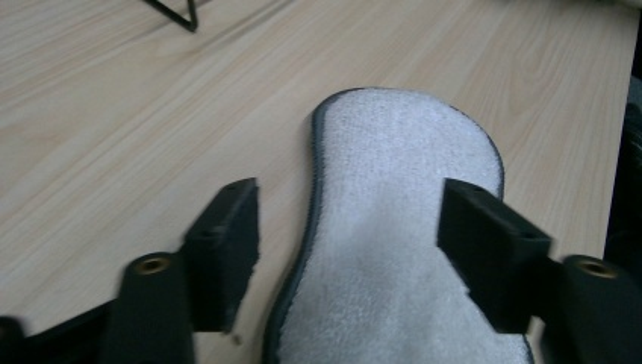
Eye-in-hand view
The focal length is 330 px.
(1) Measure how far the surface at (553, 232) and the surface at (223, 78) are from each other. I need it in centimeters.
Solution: 19.2 centimeters
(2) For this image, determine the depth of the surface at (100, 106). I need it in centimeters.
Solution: 15.4 centimeters
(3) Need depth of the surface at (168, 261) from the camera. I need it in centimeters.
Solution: 6.5 centimeters
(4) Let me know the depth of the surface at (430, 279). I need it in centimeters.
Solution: 13.9 centimeters
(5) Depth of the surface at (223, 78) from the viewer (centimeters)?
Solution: 17.6 centimeters
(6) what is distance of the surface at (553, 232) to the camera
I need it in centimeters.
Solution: 17.0 centimeters
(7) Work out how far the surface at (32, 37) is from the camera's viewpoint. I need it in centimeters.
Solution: 16.5 centimeters
